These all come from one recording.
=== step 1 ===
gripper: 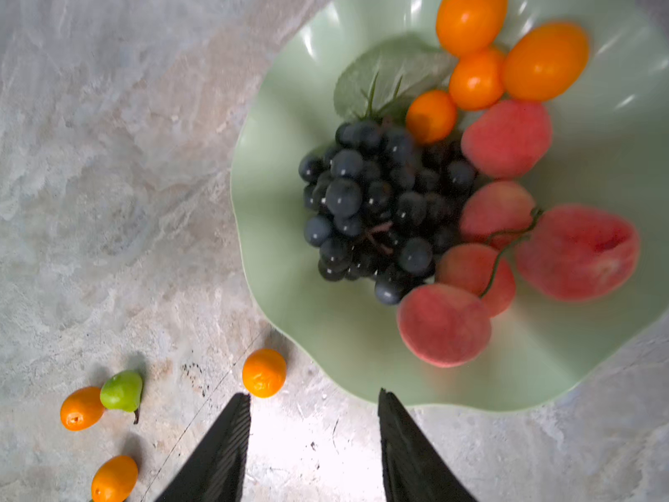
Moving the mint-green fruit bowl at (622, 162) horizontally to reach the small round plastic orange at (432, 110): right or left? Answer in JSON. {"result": "left"}
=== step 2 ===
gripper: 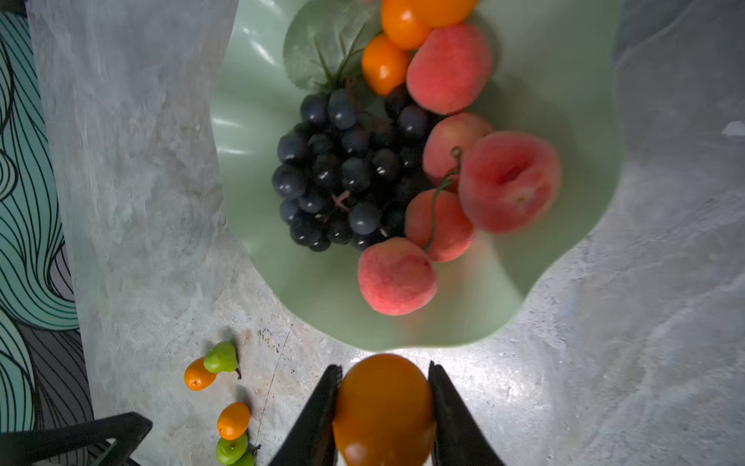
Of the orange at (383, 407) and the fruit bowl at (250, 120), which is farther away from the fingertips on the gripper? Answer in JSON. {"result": "fruit bowl"}
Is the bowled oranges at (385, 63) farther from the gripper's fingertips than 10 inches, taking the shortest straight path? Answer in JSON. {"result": false}
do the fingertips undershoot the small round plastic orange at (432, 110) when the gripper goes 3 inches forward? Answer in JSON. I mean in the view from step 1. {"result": true}
